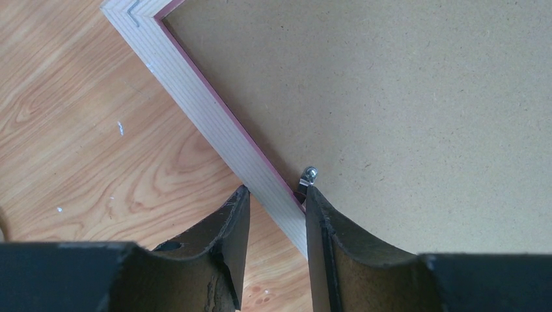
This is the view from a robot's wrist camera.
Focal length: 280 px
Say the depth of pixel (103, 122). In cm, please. 14.5 centimetres
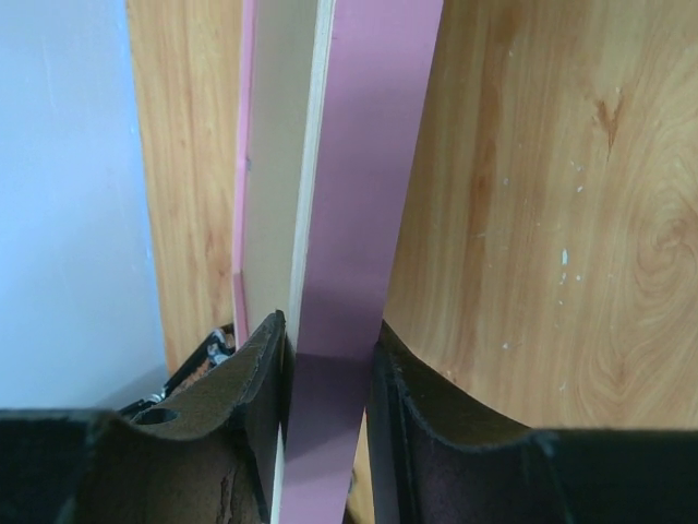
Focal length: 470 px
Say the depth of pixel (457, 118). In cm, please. 28.9 centimetres
